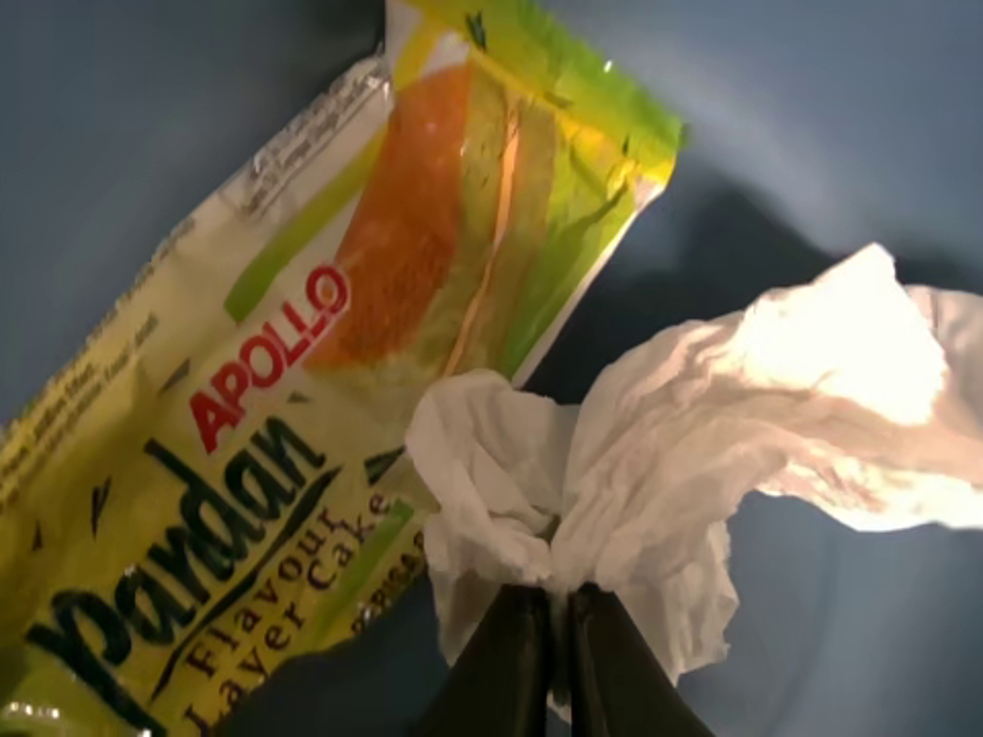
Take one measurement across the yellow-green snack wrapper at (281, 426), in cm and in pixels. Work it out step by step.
True span: about 5.2 cm
Endpoints: (131, 289), (418, 550)
Span in the image = sqrt((418 - 131)^2 + (550 - 289)^2) = 388 px
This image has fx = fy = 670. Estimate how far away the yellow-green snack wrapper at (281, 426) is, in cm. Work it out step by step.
Depth = focal length * true span / span in the image = 670 * 5.2 / 388 = 9.0 cm
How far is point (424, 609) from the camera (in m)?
0.103
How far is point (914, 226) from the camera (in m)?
0.103
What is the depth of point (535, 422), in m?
0.097
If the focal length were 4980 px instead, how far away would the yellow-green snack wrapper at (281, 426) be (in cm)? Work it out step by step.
Depth = focal length * true span / span in the image = 4980 * 5.2 / 388 = 66.7 cm
